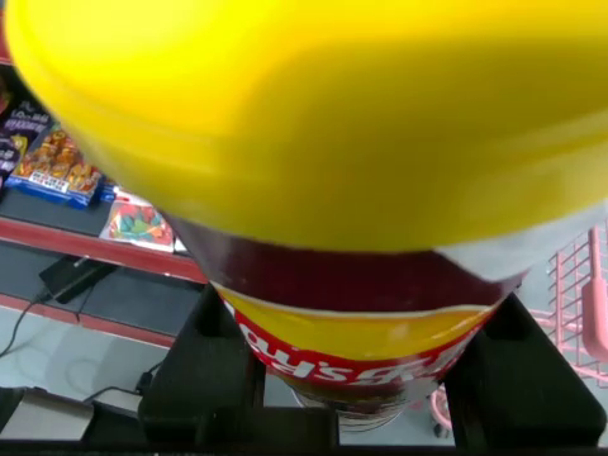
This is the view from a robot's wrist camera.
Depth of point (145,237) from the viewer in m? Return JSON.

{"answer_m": 0.683}

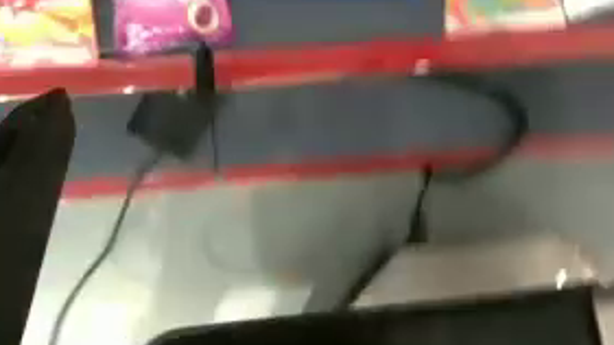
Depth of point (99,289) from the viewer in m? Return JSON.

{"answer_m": 1.108}

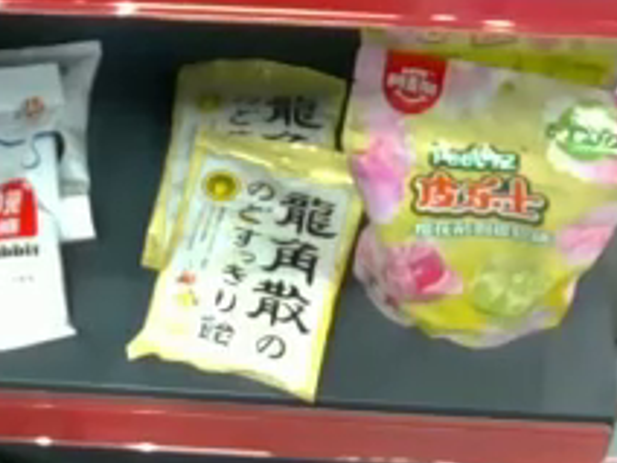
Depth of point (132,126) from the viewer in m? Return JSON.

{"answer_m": 0.752}

